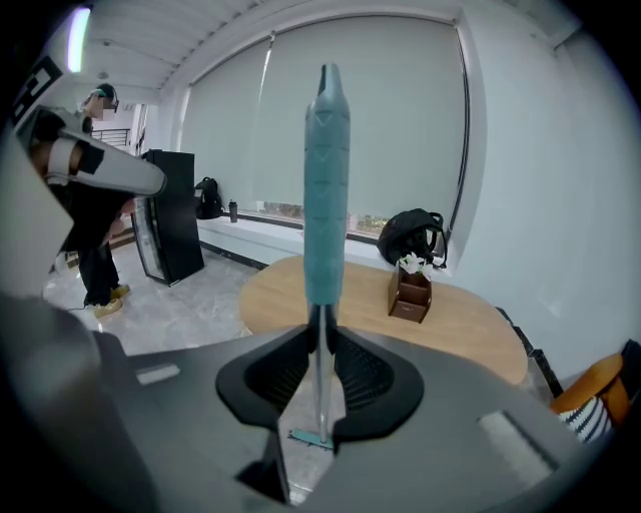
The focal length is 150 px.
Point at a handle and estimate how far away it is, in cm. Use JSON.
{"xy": [328, 162], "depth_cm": 7.6}
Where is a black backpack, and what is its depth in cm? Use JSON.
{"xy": [205, 192], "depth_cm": 138.8}
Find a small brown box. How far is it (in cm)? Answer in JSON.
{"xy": [411, 291], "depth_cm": 39.4}
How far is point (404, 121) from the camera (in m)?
0.744
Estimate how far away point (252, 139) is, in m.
1.147
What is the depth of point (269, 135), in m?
1.084
